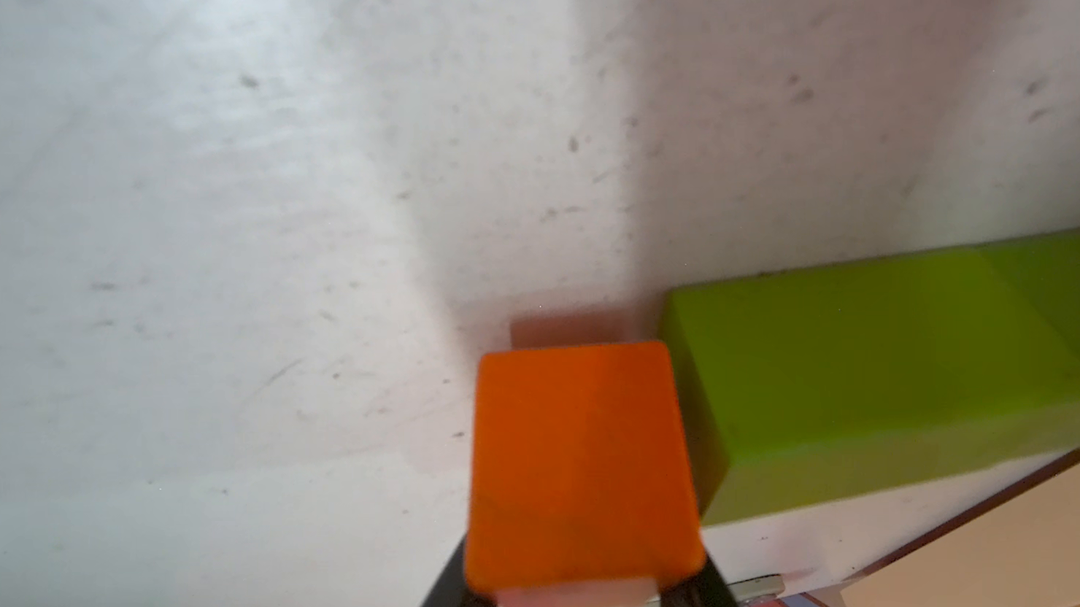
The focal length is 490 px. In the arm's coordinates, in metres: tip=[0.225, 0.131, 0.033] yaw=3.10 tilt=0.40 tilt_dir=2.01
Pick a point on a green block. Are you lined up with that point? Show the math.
Green block: pixel (864, 376)
Going straight down, the gripper lands at: (567, 409)
Offset right in the image ≈ 0.042 m
Offset up in the image ≈ 0.038 m
Image right, in the arm's axes = (cos(yaw), sin(yaw)) = (cos(3.10), sin(3.10)) = (-0.999, 0.042)
Image up, in the arm's axes = (-sin(yaw), cos(yaw)) = (-0.042, -0.999)
Move = offset right × image right + offset up × image up = 0.042 × (-0.999, 0.042) + 0.038 × (-0.042, -0.999) = (-0.044, -0.036) m
Goal = tip + move = (0.225, 0.131) + (-0.044, -0.036) = (0.181, 0.095) m
Distance to move = √((-0.044)² + (-0.036)²) = 0.057 m
Lined up (within 0.02 m)? 0.057 ≥ 0.02, so no
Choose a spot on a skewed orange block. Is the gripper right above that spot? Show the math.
Skewed orange block: pixel (581, 516)
Going straight down, the gripper lands at: (567, 409)
Offset right in the image ≈ -0.002 m
Offset up in the image ≈ 0.032 m (measured parallel to the ground, though from here the point appears below the landing spot)
Image right, in the arm's axes = (cos(yaw), sin(yaw)) = (cos(3.10), sin(3.10)) = (-0.999, 0.042)
Image up, in the arm's axes = (-sin(yaw), cos(yaw)) = (-0.042, -0.999)
Move = offset right × image right + offset up × image up = -0.002 × (-0.999, 0.042) + 0.032 × (-0.042, -0.999) = (0.001, -0.032) m
Goal = tip + move = (0.225, 0.131) + (0.001, -0.032) = (0.226, 0.099) m
Distance to move = √(0.001² + (-0.032)²) = 0.032 m
Lined up (within 0.02 m)? 0.032 ≥ 0.02, so no
